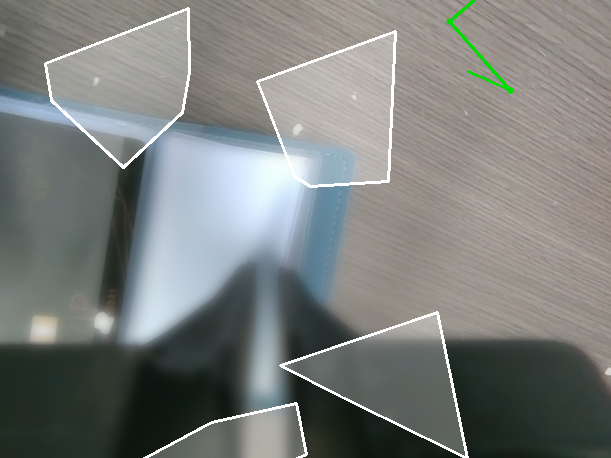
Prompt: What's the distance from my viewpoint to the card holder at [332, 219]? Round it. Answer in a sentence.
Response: Its depth is about 18 centimeters.

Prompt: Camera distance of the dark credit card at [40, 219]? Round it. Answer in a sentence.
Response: It's about 14 centimeters away.

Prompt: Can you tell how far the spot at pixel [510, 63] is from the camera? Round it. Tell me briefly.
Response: 20 centimeters, roughly.

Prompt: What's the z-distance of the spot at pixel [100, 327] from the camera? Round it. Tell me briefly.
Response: Close to 15 centimeters.

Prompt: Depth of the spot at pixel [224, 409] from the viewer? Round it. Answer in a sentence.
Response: That's 9 centimeters.

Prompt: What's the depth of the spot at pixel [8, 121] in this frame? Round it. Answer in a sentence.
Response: It's 13 centimeters away.

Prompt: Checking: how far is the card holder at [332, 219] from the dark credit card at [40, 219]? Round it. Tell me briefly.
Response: 11 centimeters or so.

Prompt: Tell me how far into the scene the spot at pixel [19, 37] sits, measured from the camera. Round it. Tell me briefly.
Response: Maybe 14 centimeters.

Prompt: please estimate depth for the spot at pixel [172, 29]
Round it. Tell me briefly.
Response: Somewhere near 15 centimeters.

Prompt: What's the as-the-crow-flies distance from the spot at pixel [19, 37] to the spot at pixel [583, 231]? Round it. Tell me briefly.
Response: Estimated: 27 centimeters.

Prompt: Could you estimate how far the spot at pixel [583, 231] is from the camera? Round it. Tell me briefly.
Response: Estimated at 23 centimeters.

